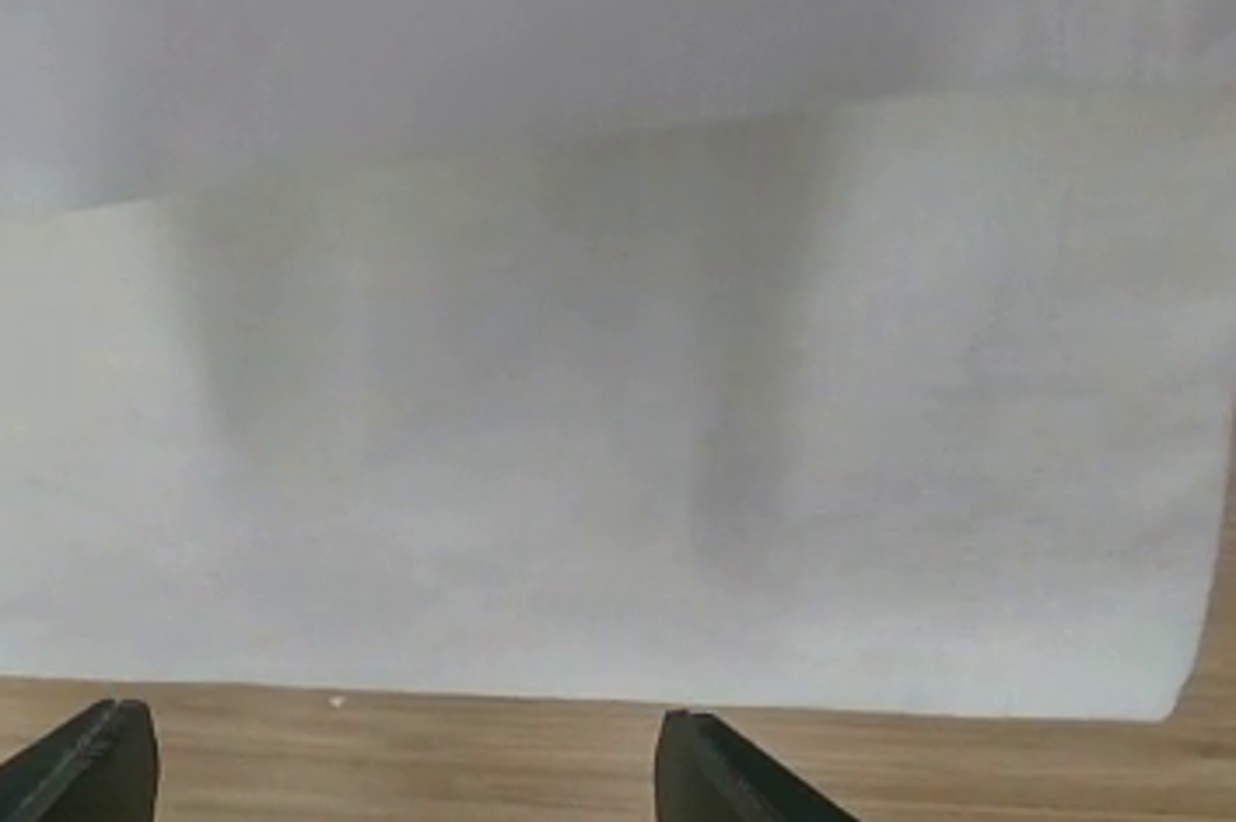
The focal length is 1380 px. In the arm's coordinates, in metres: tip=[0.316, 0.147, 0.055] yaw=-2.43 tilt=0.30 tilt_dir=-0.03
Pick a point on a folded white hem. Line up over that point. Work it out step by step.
Folded white hem: at (348, 397)
Going straight down, the gripper lands at: (470, 514)
Offset right in the image: about -0.016 m
Offset up in the image: about 0.017 m
Image right, in the arm's axes = (cos(yaw), sin(yaw)) = (cos(-2.43), sin(-2.43)) = (-0.757, -0.653)
Image up, in the arm's axes = (-sin(yaw), cos(yaw)) = (0.653, -0.757)
Move = offset right * image right + offset up * image up = -0.016 * (-0.757, -0.653) + 0.017 * (0.653, -0.757) = (0.023, -0.002) m
Target = tip + move = (0.316, 0.147) + (0.023, -0.002) = (0.339, 0.145) m
Distance to move = sqrt(0.023^2 + (-0.002)^2) = 0.023 m
Lined up before the move (within 0.02 m)? 0.023 >= 0.02, so no
